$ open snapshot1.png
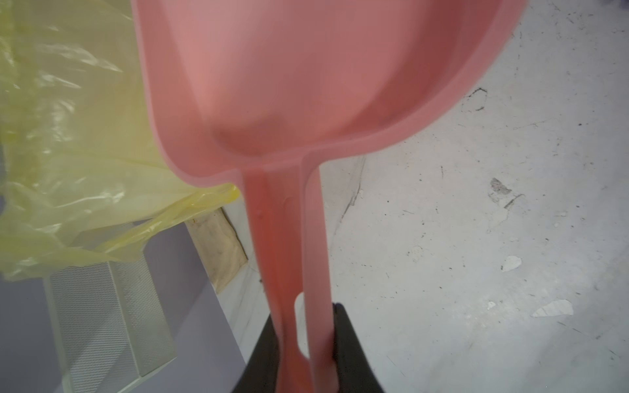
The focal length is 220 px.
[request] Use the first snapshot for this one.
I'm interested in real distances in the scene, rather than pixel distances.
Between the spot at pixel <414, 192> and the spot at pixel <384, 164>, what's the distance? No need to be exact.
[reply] 0.05 meters
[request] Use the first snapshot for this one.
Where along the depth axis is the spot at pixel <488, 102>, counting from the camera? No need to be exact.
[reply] 0.22 meters
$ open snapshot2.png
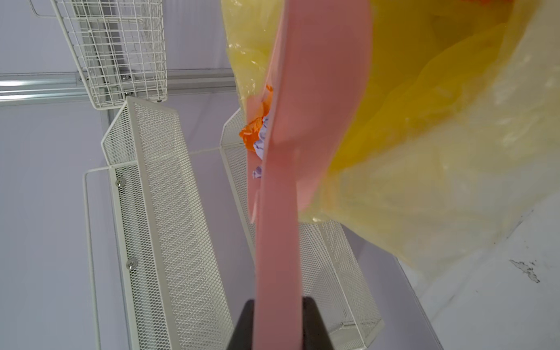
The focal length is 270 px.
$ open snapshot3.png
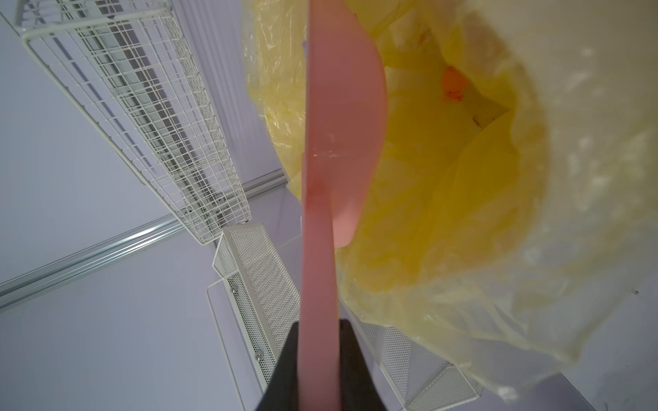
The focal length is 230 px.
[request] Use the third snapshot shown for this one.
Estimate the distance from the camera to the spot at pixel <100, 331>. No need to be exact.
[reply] 0.40 meters
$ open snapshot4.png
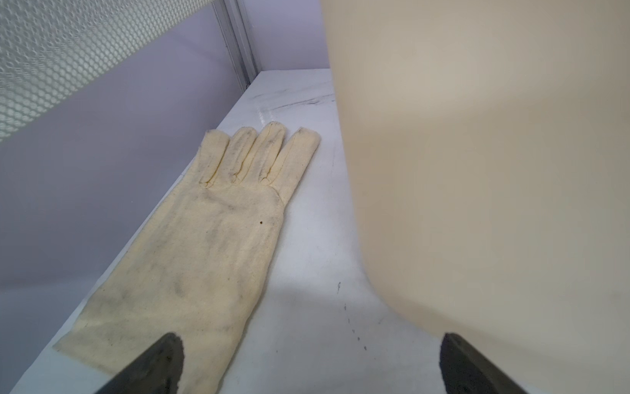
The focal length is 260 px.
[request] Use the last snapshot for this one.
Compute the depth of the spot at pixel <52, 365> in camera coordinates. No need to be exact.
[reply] 0.18 meters
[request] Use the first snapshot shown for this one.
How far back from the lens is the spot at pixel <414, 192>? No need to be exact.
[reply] 0.26 meters
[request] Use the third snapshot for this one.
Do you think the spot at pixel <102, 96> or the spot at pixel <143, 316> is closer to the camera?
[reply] the spot at pixel <102, 96>
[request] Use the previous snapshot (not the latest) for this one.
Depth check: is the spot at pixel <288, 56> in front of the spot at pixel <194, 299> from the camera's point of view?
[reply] yes
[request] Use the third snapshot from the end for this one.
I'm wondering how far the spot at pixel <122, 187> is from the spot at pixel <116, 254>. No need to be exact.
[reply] 0.09 meters
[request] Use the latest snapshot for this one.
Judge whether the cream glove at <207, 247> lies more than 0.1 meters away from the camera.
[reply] yes
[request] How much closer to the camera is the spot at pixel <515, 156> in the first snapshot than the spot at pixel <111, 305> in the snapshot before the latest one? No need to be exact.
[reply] 0.21 meters
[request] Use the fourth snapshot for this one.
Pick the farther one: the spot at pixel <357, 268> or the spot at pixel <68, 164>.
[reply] the spot at pixel <68, 164>
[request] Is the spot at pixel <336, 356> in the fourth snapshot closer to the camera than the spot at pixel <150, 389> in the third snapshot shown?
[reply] yes
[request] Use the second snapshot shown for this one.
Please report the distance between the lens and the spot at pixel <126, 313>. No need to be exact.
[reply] 0.34 meters
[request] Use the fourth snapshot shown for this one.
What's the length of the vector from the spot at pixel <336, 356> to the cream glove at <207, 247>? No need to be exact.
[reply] 0.12 meters
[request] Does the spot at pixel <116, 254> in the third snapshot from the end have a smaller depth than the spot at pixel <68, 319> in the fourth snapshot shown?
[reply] no
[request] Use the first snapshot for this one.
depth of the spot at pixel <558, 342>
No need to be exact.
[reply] 0.20 meters
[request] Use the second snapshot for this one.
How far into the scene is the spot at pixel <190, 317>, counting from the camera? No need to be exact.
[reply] 0.25 meters
